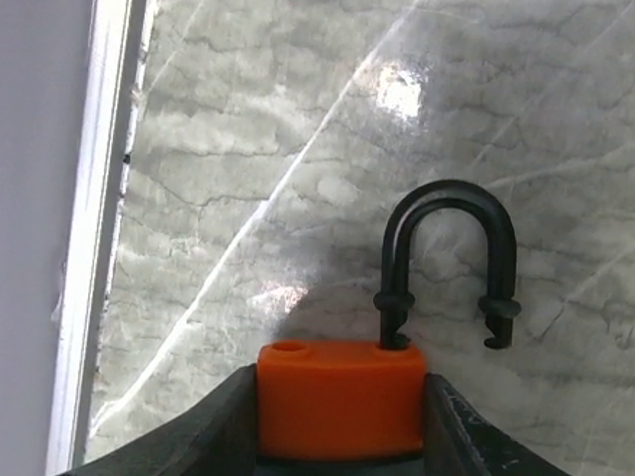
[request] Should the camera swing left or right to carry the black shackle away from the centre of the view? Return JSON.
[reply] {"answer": "left"}
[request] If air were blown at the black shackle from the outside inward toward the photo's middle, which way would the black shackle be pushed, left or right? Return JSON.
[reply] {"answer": "left"}
